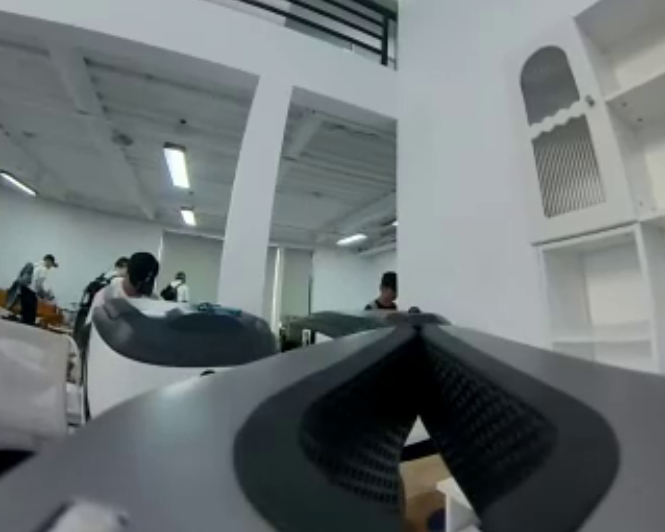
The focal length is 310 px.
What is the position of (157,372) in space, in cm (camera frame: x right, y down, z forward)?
(-39.7, 25.0, 72.0)

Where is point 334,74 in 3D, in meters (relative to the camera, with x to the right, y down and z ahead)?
(-0.036, -1.214, 1.786)

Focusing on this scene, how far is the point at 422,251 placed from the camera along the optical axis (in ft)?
5.344

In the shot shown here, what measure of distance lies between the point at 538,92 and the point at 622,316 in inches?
27.95

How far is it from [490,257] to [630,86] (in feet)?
2.725

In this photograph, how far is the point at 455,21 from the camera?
4.437ft

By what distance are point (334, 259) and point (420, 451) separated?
18.103 ft

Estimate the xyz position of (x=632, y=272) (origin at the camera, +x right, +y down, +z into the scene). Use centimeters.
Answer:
(81.9, 7.2, 64.4)

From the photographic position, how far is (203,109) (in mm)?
2408

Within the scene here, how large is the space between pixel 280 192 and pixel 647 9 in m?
4.198

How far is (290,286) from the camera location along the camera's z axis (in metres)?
6.304

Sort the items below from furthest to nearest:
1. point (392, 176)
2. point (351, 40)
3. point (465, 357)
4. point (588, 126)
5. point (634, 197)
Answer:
point (392, 176)
point (351, 40)
point (588, 126)
point (634, 197)
point (465, 357)

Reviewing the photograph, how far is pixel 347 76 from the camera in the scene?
71.62 inches

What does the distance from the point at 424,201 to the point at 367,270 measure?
16.296 feet

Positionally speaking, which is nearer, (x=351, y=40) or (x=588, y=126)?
(x=588, y=126)

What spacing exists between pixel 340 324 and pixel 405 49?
201.1 cm

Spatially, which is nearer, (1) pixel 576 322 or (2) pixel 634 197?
(2) pixel 634 197

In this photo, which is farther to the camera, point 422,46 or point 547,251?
point 422,46

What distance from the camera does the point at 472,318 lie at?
126.8 cm

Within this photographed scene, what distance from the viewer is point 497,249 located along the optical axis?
3.731 feet

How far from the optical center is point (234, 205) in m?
1.553

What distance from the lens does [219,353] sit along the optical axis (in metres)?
0.805

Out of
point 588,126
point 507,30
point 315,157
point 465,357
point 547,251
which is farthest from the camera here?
point 315,157
